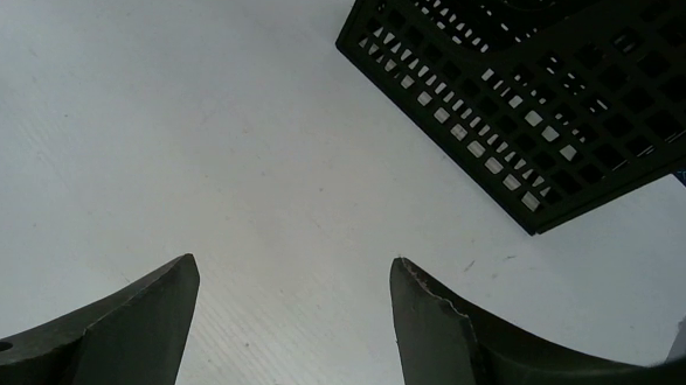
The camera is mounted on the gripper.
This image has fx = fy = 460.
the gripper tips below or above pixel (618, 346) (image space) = above
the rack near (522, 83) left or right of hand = right
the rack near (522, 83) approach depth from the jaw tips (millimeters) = 208
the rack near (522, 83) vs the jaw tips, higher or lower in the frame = higher
